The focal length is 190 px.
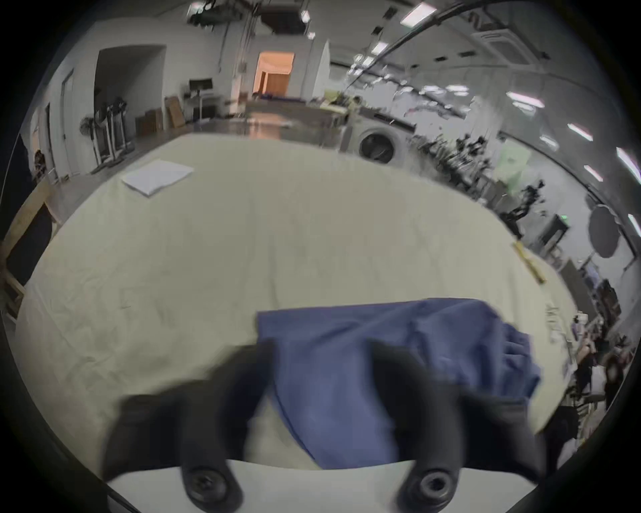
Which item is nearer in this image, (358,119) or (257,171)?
(257,171)

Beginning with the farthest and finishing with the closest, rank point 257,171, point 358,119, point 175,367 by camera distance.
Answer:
point 358,119 → point 257,171 → point 175,367

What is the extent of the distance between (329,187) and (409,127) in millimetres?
1640

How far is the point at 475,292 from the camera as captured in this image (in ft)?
1.048

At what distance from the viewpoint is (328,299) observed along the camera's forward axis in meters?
0.239

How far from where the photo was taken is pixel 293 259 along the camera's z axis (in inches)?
10.58

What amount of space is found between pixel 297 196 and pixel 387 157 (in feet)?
5.674

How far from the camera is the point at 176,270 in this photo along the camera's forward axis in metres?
0.206

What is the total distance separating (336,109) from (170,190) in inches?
57.07

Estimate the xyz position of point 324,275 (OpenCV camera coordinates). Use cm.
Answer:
(0.5, 2.5, 26.4)

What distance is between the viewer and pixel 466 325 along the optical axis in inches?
8.19

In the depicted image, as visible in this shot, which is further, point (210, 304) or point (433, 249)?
point (433, 249)

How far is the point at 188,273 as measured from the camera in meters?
0.209

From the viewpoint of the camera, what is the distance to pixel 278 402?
14.0cm

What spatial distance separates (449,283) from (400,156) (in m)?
1.774

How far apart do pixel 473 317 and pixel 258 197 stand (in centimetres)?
42.9

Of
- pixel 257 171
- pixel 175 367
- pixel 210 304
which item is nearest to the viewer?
pixel 175 367

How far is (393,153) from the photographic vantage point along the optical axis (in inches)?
63.72

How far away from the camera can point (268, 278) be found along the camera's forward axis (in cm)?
23.8

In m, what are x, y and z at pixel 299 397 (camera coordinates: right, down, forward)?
(-0.019, 0.130, 0.142)

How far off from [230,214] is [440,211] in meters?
0.612

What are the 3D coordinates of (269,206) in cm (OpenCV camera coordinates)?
(-9.7, -9.5, 33.9)

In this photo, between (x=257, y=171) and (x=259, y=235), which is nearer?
(x=259, y=235)
